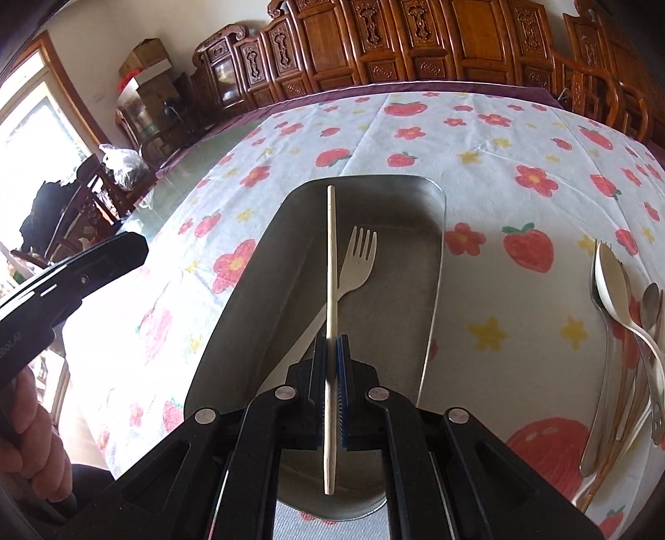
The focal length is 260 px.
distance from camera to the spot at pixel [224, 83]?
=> The camera is 115.9 cm from the spot at pixel [224, 83].
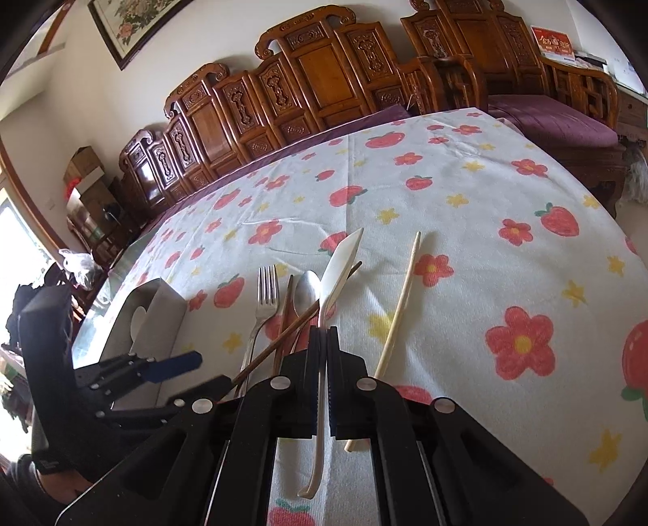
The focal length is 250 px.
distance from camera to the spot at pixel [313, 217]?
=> The camera is 32.1 cm from the spot at pixel [313, 217].
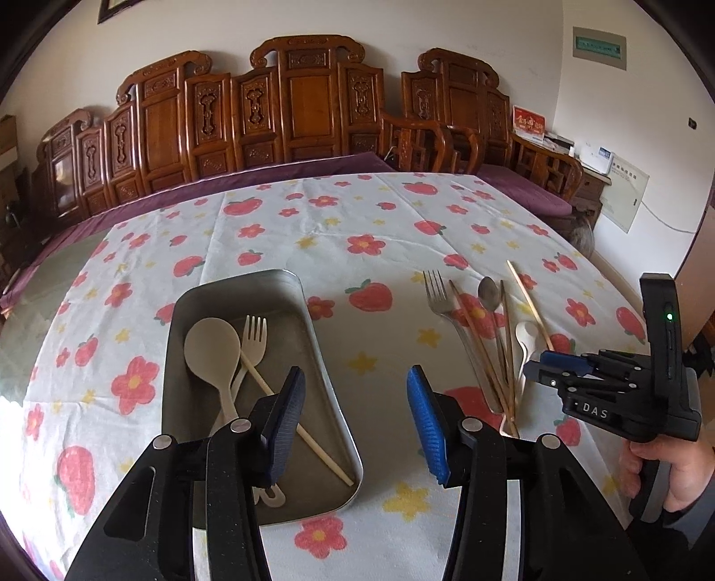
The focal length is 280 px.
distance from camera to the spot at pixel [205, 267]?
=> The camera is 33.8 cm from the spot at pixel [205, 267].
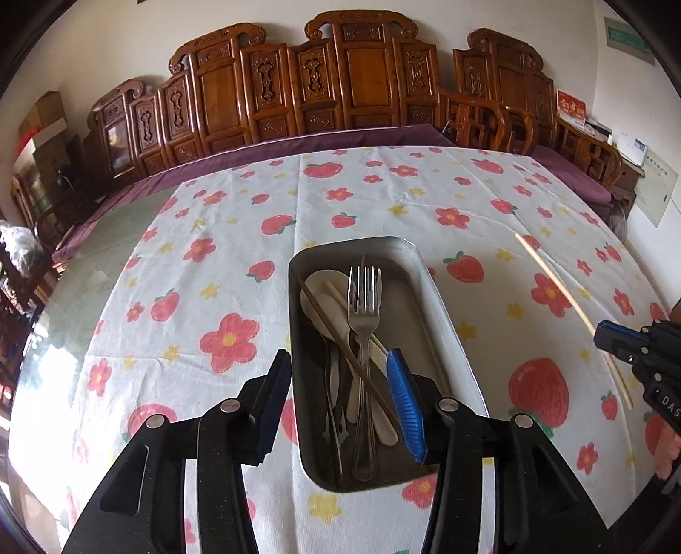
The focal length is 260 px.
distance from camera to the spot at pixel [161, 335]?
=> The camera is 25.9 cm from the spot at pixel [161, 335].
